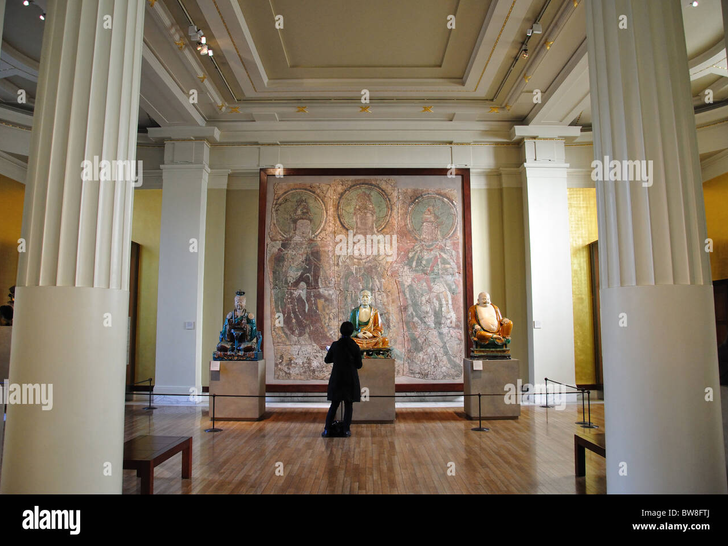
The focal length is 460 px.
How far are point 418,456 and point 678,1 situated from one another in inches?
223

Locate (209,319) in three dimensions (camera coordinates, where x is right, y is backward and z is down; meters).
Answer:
(-3.71, -11.05, 1.13)

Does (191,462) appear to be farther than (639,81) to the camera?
Yes

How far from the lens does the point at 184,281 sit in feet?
35.1

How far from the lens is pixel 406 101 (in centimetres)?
1078

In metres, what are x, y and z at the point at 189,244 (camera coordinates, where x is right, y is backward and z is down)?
(-4.08, -10.80, -0.66)

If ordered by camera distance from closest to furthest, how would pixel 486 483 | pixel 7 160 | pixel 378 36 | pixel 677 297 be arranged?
pixel 677 297 → pixel 486 483 → pixel 378 36 → pixel 7 160

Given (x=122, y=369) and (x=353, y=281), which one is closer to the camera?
(x=122, y=369)

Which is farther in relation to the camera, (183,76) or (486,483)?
(183,76)

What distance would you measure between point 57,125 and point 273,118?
860 cm

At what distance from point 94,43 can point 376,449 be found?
592cm

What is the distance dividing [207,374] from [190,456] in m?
5.61

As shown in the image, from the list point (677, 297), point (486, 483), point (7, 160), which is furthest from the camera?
point (7, 160)

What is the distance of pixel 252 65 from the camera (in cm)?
933

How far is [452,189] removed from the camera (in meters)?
11.3

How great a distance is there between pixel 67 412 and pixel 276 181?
9097 mm

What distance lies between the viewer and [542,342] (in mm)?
10622

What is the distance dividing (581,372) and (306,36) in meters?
9.89

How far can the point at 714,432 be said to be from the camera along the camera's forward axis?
2.89 metres

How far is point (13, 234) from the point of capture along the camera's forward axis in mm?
10545

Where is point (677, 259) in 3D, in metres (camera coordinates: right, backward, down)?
(2.06, -3.01, -0.09)

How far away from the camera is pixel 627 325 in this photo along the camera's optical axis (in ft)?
9.98

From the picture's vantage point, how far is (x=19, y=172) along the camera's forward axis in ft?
35.3
